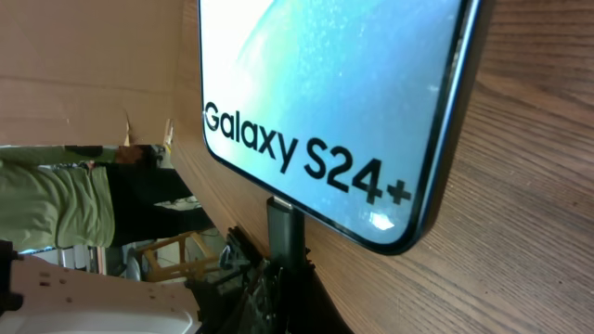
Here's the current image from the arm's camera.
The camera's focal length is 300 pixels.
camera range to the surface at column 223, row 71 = 8.5 cm
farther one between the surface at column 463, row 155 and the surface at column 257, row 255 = The surface at column 257, row 255
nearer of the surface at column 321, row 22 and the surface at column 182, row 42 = The surface at column 321, row 22
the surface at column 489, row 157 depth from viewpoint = 24.8 cm
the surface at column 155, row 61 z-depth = 73.7 cm
